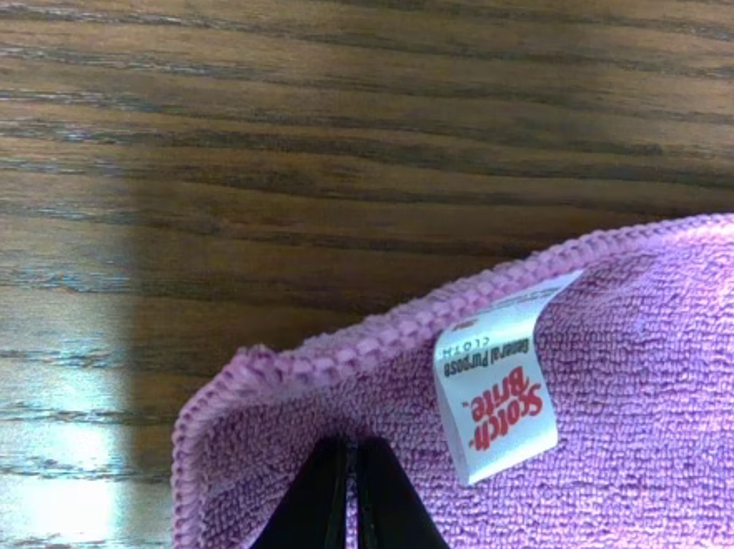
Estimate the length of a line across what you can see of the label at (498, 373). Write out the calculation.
Real size ≈ 3.2 cm
Edges: (484, 479), (510, 294)
Size in pixels = sqrt((510 - 484)^2 + (479 - 294)^2) = 187 px
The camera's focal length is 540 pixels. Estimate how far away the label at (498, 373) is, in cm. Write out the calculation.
Depth = focal length * real size / size in pixels = 540 * 3.2 / 187 = 9.2 cm
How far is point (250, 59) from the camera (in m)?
0.085
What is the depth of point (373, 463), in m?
0.080
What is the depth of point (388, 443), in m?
0.093
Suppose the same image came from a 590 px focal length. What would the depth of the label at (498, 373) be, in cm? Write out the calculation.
Depth = focal length * real size / size in pixels = 590 * 3.2 / 187 = 10.1 cm
